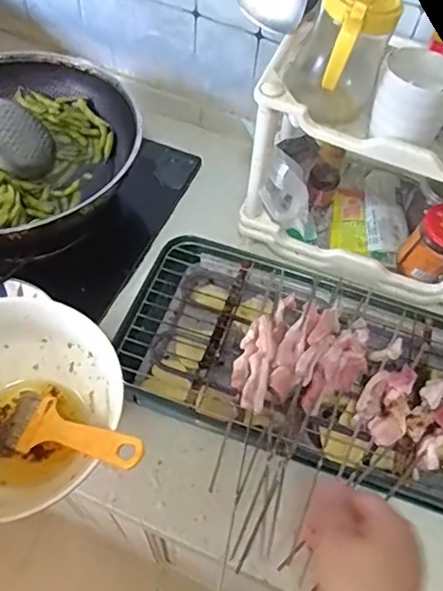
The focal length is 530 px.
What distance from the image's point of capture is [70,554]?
1.22m

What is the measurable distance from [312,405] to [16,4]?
805mm

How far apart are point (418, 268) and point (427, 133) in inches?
7.84

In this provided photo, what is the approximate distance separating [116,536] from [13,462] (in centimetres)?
91.5

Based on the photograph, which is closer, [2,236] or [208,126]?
[2,236]

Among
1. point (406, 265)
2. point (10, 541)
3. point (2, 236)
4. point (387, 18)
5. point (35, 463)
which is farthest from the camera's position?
point (10, 541)

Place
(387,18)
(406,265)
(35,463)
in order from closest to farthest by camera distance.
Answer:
1. (35,463)
2. (387,18)
3. (406,265)

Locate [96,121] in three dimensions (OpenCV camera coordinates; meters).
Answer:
(-0.178, -0.250, 0.760)

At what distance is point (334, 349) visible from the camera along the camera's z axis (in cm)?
59.3

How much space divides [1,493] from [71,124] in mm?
539

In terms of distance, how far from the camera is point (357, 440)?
0.56 m

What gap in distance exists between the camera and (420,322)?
0.64 meters

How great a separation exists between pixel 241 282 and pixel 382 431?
0.791 ft

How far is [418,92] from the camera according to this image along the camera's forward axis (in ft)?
1.70

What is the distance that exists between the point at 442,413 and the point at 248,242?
1.146 feet

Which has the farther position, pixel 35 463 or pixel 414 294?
pixel 414 294

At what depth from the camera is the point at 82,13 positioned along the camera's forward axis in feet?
2.77

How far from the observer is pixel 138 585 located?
47.05 inches

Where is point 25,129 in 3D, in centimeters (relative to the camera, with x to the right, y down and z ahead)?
(-26.4, -22.4, 71.9)

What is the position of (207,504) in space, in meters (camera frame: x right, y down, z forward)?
(-0.014, 0.222, 0.577)

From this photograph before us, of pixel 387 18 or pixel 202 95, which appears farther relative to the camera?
pixel 202 95

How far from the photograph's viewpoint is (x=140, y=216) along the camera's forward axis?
0.79 meters

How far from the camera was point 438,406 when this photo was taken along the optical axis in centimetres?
57.5
